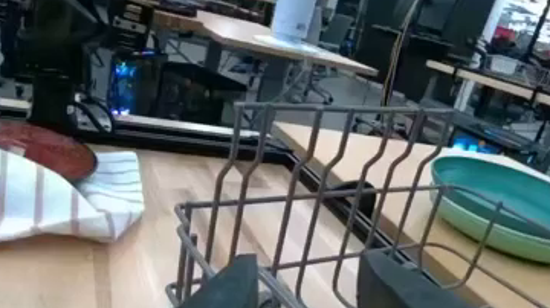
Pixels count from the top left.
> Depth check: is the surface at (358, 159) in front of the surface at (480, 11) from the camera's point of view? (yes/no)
Yes
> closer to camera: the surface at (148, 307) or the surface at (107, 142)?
The surface at (148, 307)
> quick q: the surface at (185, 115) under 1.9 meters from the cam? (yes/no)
No
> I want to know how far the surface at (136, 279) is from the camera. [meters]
Approx. 0.415 meters
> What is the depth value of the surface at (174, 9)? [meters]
Approx. 2.349 meters
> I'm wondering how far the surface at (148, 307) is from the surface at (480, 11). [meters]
Approx. 4.168 meters
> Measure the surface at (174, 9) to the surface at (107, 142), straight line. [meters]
Approx. 1.750 meters
